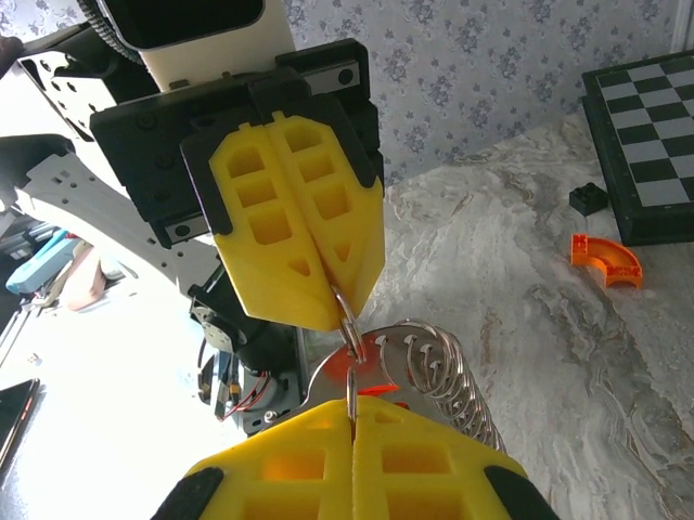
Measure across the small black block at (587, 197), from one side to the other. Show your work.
Physical size ≈ 3.5 cm
Edges: (582, 186), (594, 211)
Size in the image = √((594 − 582)² + (211 − 186)²) = 28 px
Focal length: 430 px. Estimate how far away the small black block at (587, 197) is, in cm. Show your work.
Distance = focal length × physical size ÷ size in the image = 430 × 3.5 ÷ 28 = 53.8 cm
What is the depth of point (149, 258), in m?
0.408
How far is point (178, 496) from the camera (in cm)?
5.8
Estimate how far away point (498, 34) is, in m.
0.641
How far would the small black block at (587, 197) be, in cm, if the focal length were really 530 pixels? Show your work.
Distance = focal length × physical size ÷ size in the image = 530 × 3.5 ÷ 28 = 66.2 cm
